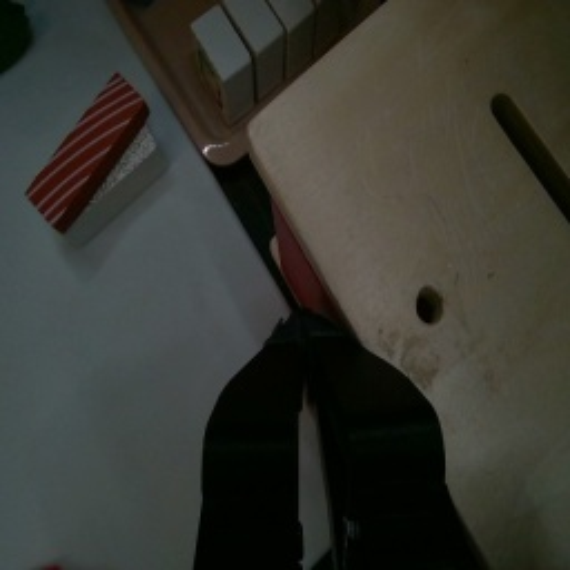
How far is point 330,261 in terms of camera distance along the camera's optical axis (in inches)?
4.46

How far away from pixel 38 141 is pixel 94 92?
0.048m

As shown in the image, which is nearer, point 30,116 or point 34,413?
point 34,413

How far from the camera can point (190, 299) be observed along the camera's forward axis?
0.223 meters

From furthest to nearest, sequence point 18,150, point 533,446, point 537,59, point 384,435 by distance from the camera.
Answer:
point 18,150, point 537,59, point 533,446, point 384,435

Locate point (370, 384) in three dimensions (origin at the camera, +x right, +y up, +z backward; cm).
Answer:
(2.1, -1.8, -8.7)

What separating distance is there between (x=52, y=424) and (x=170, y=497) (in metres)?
0.083

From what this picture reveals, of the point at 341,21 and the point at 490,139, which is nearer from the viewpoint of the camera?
the point at 490,139

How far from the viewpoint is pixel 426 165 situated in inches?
4.66

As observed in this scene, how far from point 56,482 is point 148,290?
0.327ft

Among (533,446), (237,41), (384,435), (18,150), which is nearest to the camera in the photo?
(384,435)

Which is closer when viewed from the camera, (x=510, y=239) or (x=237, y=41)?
(x=510, y=239)

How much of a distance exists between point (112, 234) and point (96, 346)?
0.185 ft

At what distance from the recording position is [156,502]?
7.89 inches

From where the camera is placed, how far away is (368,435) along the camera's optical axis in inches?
2.84

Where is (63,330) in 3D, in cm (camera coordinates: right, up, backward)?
(-14.3, -2.2, -22.4)

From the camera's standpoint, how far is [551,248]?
0.112m

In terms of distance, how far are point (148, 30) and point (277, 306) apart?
0.626 ft

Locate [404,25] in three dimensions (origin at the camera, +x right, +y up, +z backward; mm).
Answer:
(45, 73, -130)

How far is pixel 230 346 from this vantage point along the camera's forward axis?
216 millimetres

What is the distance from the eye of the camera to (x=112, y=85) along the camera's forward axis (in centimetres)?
21.5

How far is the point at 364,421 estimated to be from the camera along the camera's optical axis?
2.93 inches

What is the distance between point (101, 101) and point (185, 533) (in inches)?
7.84
